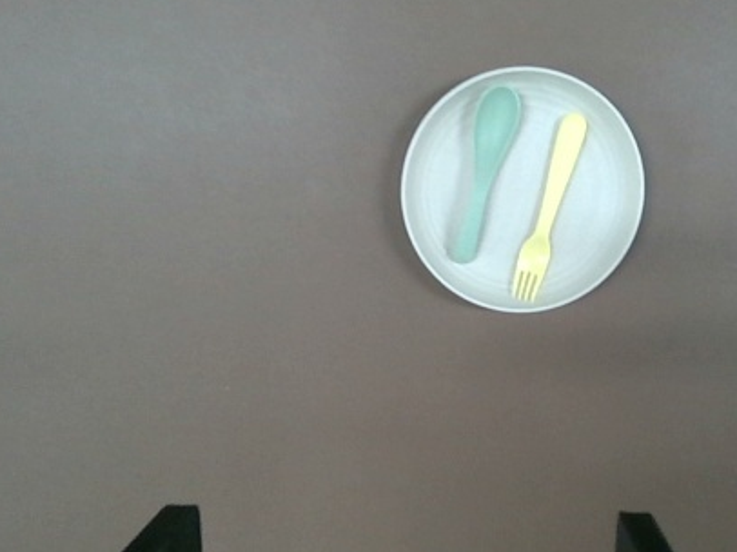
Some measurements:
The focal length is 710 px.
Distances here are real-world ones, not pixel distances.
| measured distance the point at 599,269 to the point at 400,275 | 17.0 cm |
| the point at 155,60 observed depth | 59.1 cm |
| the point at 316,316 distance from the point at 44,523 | 31.4 cm |
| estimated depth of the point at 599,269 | 57.4 cm |
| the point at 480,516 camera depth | 63.7 cm |
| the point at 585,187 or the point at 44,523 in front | the point at 585,187 |
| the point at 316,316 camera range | 61.8 cm |
